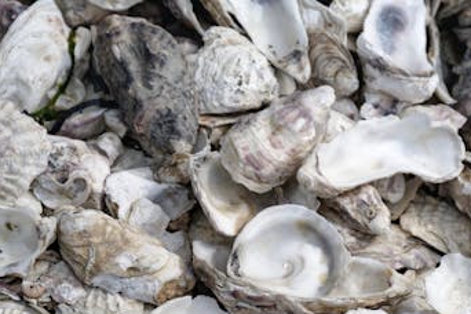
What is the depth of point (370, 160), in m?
0.821
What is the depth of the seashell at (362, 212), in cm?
80.0
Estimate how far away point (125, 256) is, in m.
0.787
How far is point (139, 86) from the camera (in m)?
0.825
